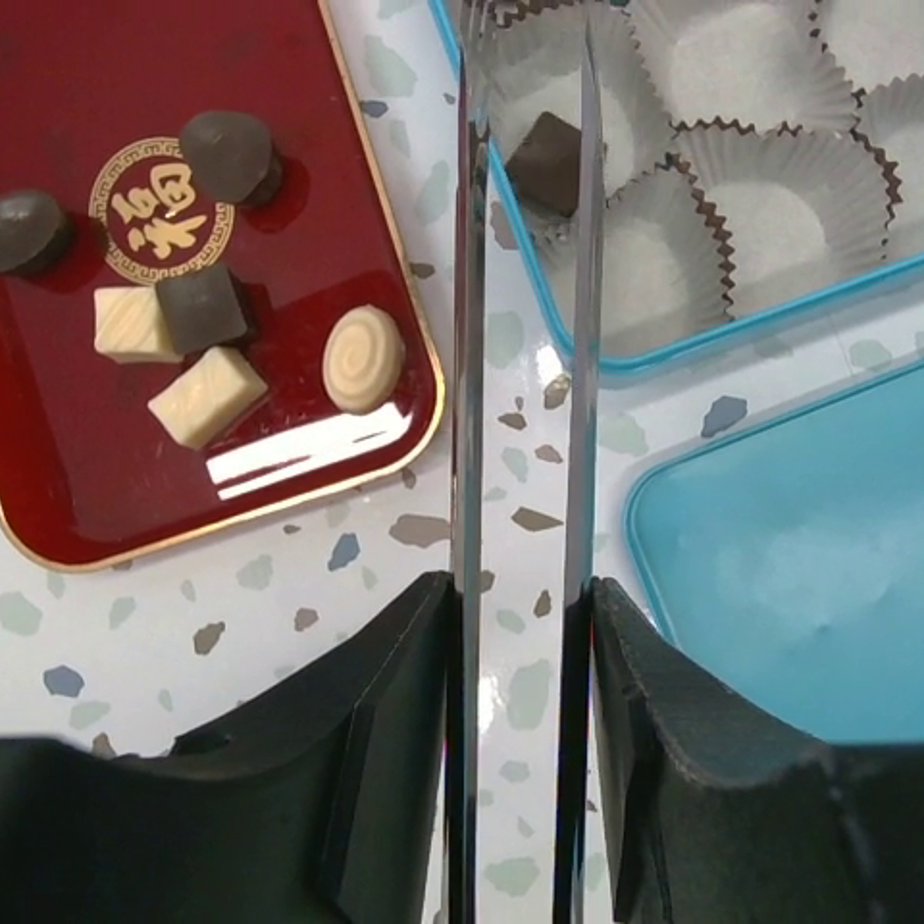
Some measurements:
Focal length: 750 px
Relative to my fingertips, how far to the side is the red tray at (62, 97)?
[a] 17.8 cm right
[b] 17.8 cm left
[b] 17.8 cm left
Does the end effector need a leftward or rightward shift to align with the chocolate at (20, 231)?
[a] left
[b] right
[a] left
Ignoring left-right and up-down, how far ahead of the fingers along the gripper's pointing direction is the chocolate at (20, 231)?
[a] 65.0 cm
[b] 31.8 cm
[c] 15.5 cm
[d] 133.0 cm
[c] 15.5 cm
how far do I still have to push forward to be even with the red tray at (62, 97)
[a] 12.7 cm
[b] 21.0 cm
[b] 21.0 cm
